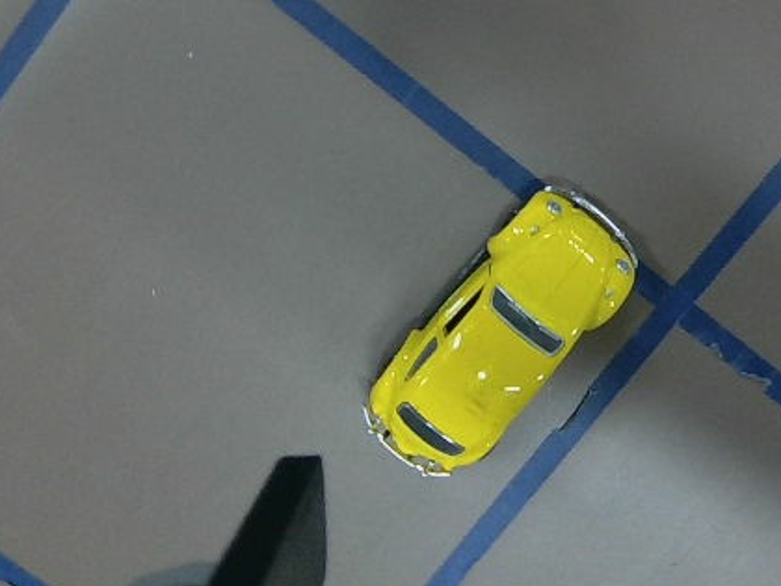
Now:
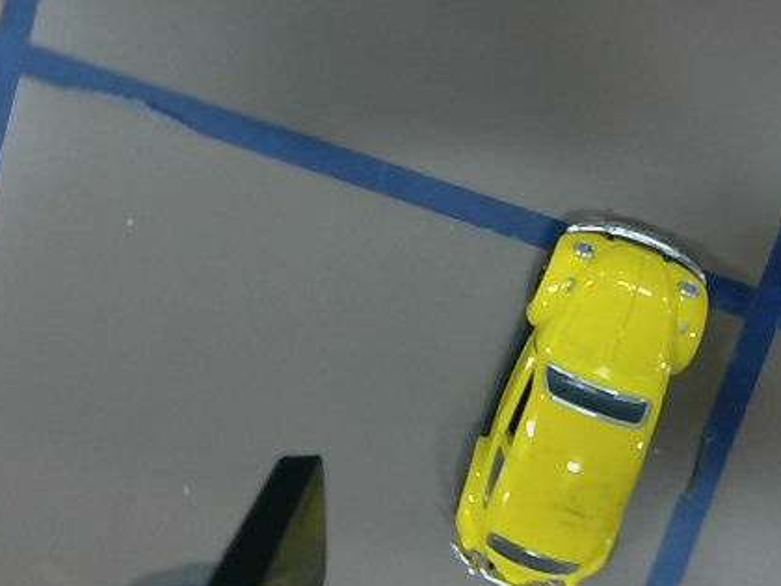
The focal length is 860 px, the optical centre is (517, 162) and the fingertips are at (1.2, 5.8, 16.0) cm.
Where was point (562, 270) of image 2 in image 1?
[531, 218]
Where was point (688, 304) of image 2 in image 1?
[619, 277]
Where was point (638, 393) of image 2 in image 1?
[558, 332]
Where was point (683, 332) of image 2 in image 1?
[607, 297]
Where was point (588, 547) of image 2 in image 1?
[477, 436]
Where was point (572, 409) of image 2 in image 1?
[505, 324]
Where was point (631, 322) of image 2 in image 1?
[570, 276]
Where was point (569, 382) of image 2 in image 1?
[509, 304]
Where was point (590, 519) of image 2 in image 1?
[488, 414]
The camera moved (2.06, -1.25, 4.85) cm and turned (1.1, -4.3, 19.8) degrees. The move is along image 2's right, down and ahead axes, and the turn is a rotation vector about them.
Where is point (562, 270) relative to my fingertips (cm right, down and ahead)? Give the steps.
Same point in image 1: (531, 218)
Lens distortion: small
Corrected for the turn = (531, 218) rotated by (-1.1, 4.3, -19.8) degrees = (616, 215)
Parallax in y = 215 − 270 = -55 px
Pixels from centre = 215 − 162 = 53 px
Depth = (focal length × move down − pixels from centre × move ahead) ÷ parallax = (860 × (-1.25) − 53 × 4.85) ÷ (-55) = (-1075 − 257.05) ÷ (-55) = -1332.05 ÷ (-55) = 24.2 cm
Right of the camera = (x − centre x) × depth ÷ focal length = (562 − 517) × 24.2 ÷ 860 = 1.3 cm
Down from the camera = (y − centre y) × depth ÷ focal length = (270 − 162) × 24.2 ÷ 860 = 3.0 cm
Offset = (right, down, depth) − fingertips = (1.3, 3.0, 24.2) − (1.2, 5.8, 16.0) = (0.1, -2.8, 8.2) cm
Would the fingertips close on that exact spot? no
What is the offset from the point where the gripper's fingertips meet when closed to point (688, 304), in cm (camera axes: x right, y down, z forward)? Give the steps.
Same point in image 1: (619, 277)
Lens distortion: small
Corrected for the turn = (619, 277) rotated by (-1.1, 4.3, -19.8) degrees = (721, 242)
Parallax in y = 242 − 304 = -62 px
Pixels from centre = 242 − 162 = 80 px
Depth = (focal length × move down − pixels from centre × move ahead) ÷ parallax = (860 × (-1.25) − 80 × 4.85) ÷ (-62) = (-1075 − 388) ÷ (-62) = -1463 ÷ (-62) = 23.6 cm
Right of the camera = (x − centre x) × depth ÷ focal length = (688 − 517) × 23.6 ÷ 860 = 4.7 cm
Down from the camera = (y − centre y) × depth ÷ focal length = (304 − 162) × 23.6 ÷ 860 = 3.9 cm
Offset = (right, down, depth) − fingertips = (4.7, 3.9, 23.6) − (1.2, 5.8, 16.0) = (3.5, -1.9, 7.6) cm
Would the fingertips close on that exact spot? no
